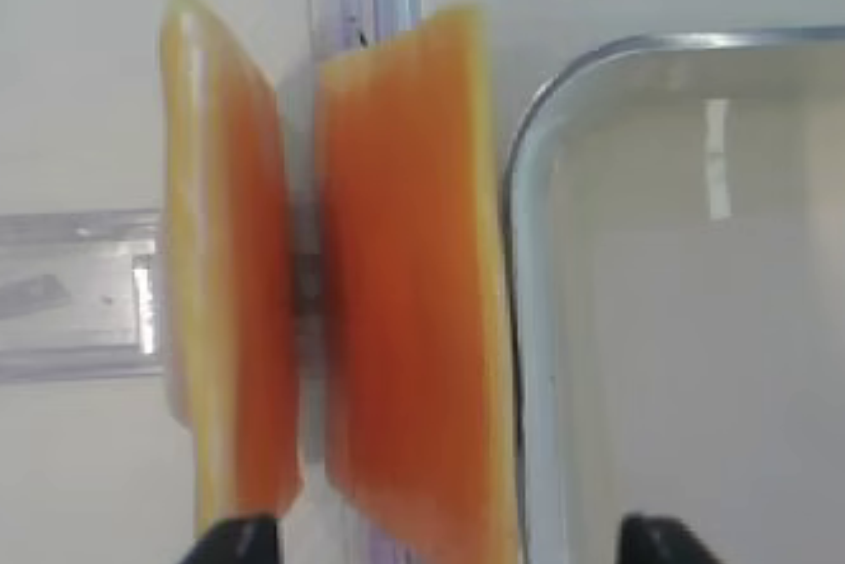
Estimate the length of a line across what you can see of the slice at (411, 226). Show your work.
Actual size ≈ 8.4 cm
Endpoints: (405, 36), (423, 556)
Size in the image = √((423 − 405)² + (556 − 36)²) = 520 px
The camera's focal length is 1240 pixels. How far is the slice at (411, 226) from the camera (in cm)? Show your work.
Depth = focal length × actual size / size in the image = 1240 × 8.4 / 520 = 20.0 cm
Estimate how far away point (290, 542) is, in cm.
26.6
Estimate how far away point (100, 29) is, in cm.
25.7
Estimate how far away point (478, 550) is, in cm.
17.8
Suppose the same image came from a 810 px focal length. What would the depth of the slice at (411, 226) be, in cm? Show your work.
Depth = focal length × actual size / size in the image = 810 × 8.4 / 520 = 13.1 cm
